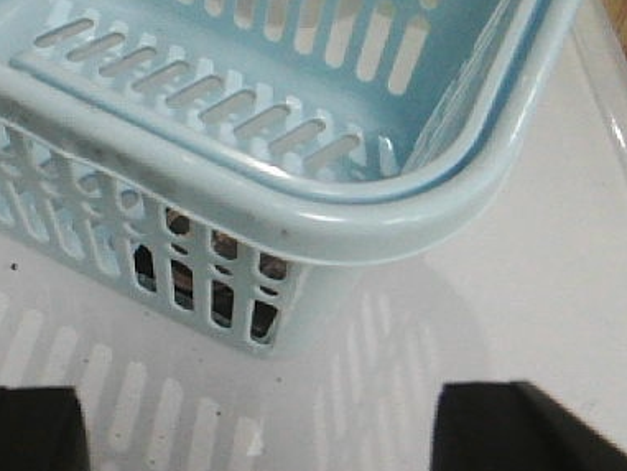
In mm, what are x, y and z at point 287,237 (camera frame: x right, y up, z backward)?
(-7, -1, -220)

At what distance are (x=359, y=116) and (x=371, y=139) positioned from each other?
0.015 m

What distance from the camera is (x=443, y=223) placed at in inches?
8.96

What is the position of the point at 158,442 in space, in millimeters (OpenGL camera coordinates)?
(-70, -93, -363)

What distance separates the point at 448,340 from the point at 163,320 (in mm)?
142

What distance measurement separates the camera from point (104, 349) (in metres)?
0.380

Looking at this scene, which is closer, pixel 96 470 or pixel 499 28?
pixel 499 28

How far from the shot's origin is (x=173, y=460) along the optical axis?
0.360m

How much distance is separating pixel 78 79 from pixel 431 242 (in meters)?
0.111

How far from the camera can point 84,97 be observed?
22.6 centimetres

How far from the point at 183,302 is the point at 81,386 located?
6.2 centimetres

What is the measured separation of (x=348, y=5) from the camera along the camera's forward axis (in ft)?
1.407

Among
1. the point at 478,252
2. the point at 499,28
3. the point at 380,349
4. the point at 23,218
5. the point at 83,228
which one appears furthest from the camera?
the point at 478,252

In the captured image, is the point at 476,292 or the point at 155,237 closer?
the point at 155,237

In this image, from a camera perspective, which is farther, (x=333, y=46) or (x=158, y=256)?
(x=333, y=46)

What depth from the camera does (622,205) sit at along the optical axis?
1.549ft

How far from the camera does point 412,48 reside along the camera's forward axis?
0.445 m

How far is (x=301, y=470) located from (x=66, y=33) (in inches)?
11.13

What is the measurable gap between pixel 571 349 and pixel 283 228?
0.822 feet

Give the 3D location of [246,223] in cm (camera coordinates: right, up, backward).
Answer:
(-1.9, 0.3, -22.2)

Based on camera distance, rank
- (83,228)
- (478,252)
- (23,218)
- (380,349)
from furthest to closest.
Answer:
(478,252) > (380,349) > (23,218) > (83,228)

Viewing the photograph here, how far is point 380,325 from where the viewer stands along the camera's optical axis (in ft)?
1.347

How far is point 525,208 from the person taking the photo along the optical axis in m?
0.461
